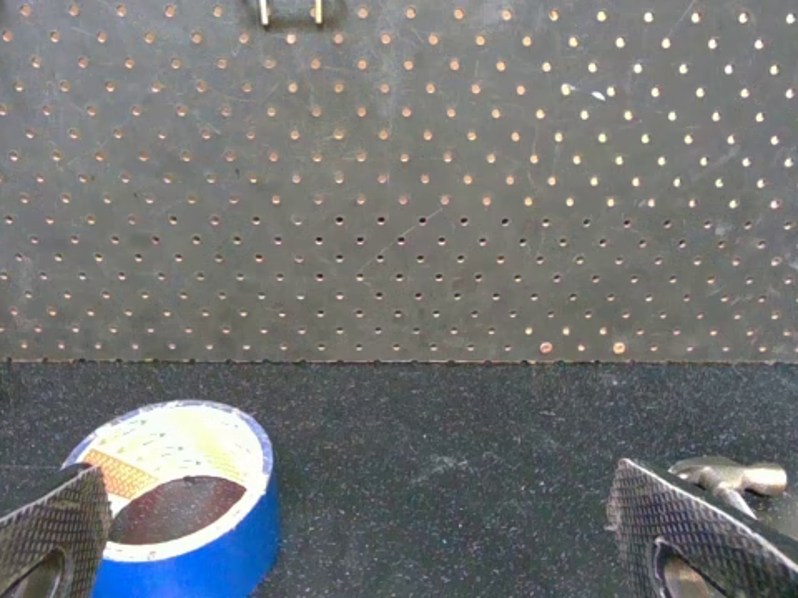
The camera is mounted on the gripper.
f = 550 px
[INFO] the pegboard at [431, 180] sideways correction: right 38 millimetres
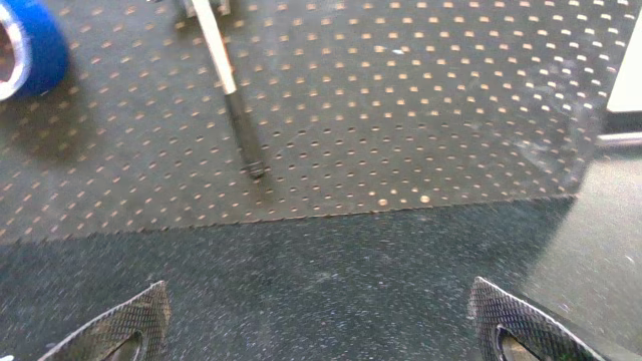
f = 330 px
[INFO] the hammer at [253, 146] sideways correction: left 72 millimetres
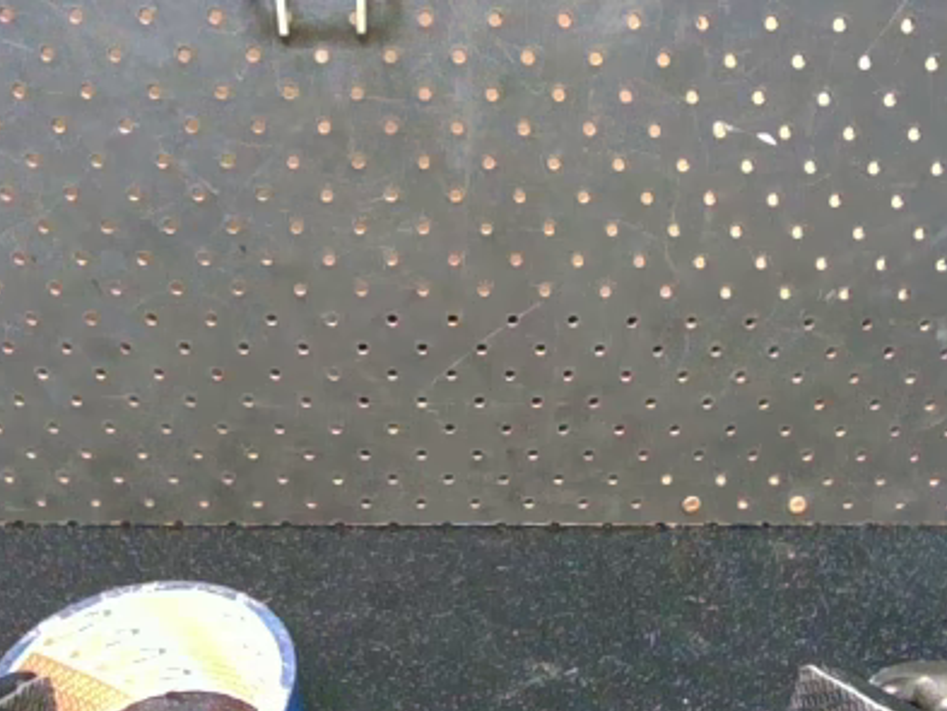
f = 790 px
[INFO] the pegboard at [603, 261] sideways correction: right 69 millimetres
